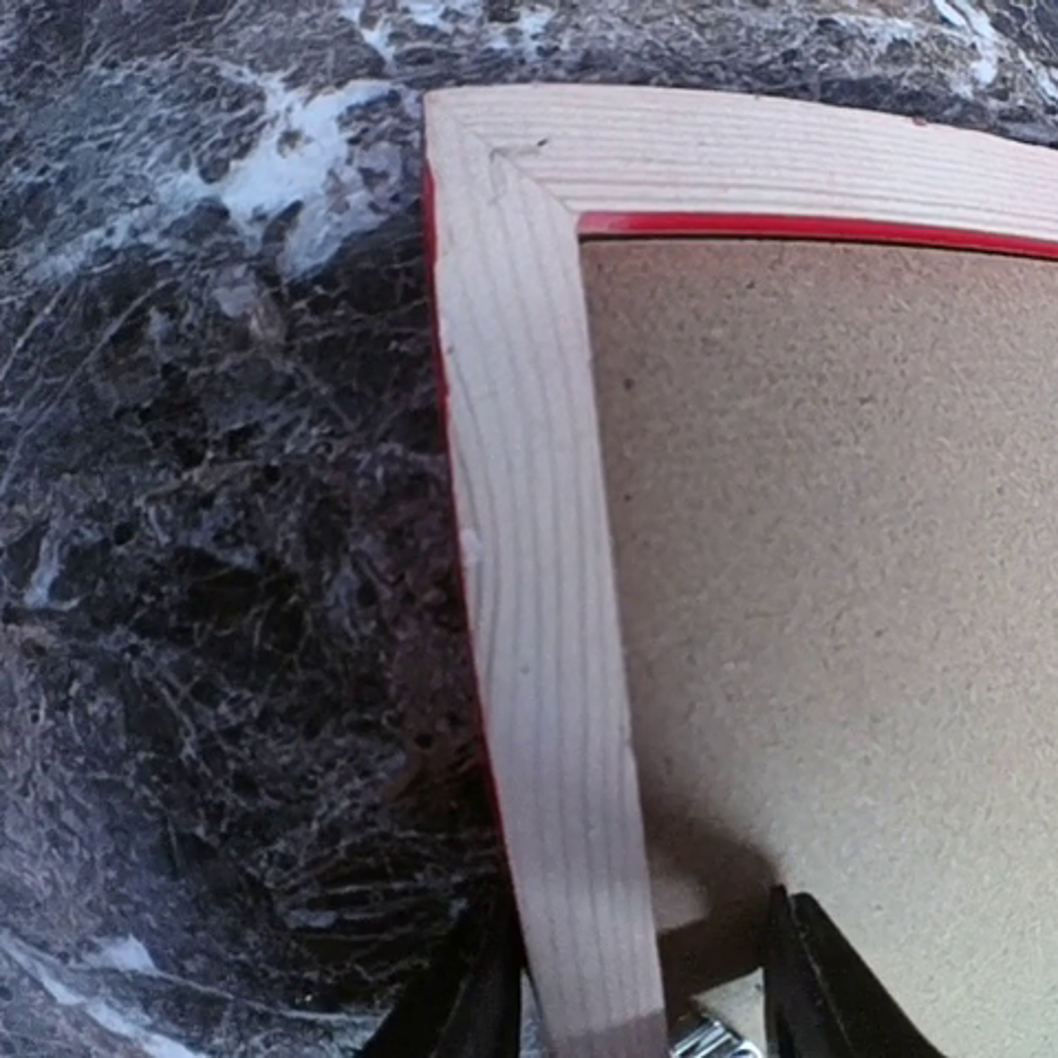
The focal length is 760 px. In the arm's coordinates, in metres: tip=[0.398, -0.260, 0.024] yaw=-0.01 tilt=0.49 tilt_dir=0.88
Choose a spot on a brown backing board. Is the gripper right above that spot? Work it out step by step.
Brown backing board: at (979, 530)
Going straight down, the gripper lands at: (643, 932)
Gap right in the image ≈ 0.051 m
Gap up in the image ≈ 0.053 m
Image right, in the arm's axes = (cos(yaw), sin(yaw)) = (cos(-0.01), sin(-0.01)) = (1.000, -0.010)
Image up, in the arm's axes = (-sin(yaw), cos(yaw)) = (0.010, 1.000)
Move = gap right * image right + gap up * image up = 0.051 * (1.000, -0.010) + 0.053 * (0.010, 1.000) = (0.052, 0.052) m
Goal = tip + move = (0.398, -0.260) + (0.052, 0.052) = (0.450, -0.208) m
Length of the move = sqrt(0.052^2 + 0.052^2) = 0.074 m
Lined up (within 0.02 m)? 0.074 >= 0.02, so no
